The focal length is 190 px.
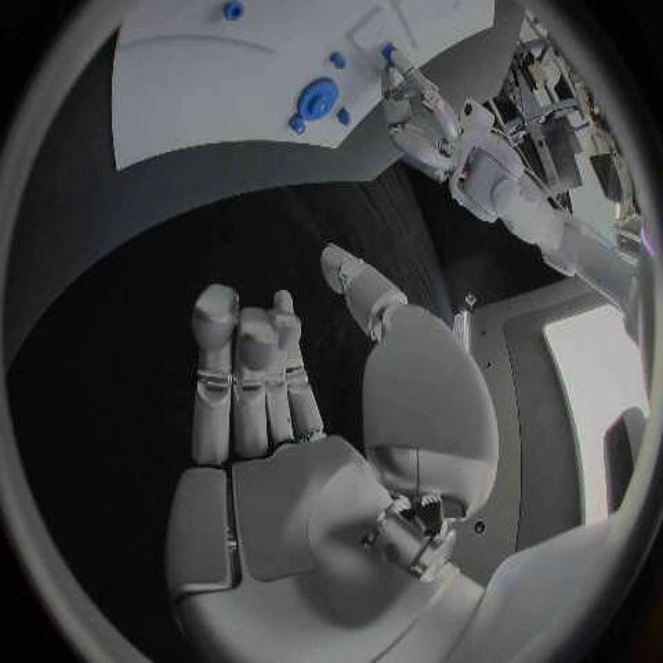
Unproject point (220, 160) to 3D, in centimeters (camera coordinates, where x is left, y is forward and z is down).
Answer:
(14.7, 19.3, -19.0)

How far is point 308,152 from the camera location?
31.4 centimetres

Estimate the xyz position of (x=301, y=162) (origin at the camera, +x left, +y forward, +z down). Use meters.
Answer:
(0.051, 0.335, -0.288)

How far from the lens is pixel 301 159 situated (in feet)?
1.071

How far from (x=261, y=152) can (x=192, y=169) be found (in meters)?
0.114

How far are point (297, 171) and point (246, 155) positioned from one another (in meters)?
0.171

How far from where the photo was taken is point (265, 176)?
1.004 ft

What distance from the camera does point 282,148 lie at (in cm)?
25.7

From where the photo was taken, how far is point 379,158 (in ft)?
1.769

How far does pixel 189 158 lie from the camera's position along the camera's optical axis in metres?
0.151

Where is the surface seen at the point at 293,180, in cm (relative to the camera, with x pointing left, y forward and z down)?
(7.7, 39.1, -29.1)

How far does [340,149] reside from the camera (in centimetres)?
36.9

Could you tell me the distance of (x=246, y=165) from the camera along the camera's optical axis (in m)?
0.239

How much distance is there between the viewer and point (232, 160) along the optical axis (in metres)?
0.211
